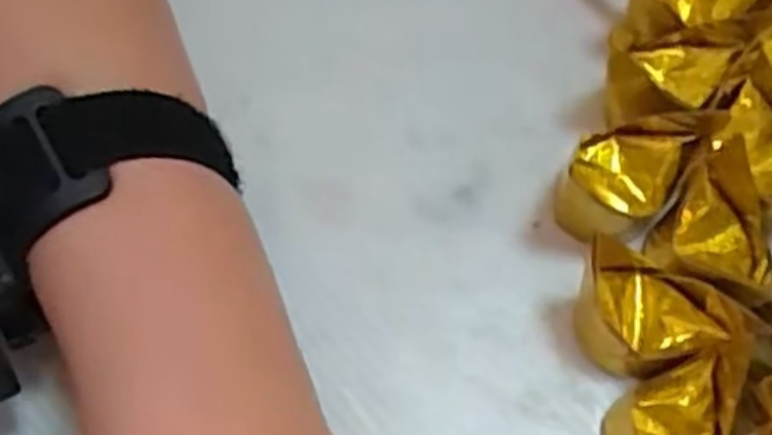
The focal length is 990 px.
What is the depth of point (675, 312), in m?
0.307
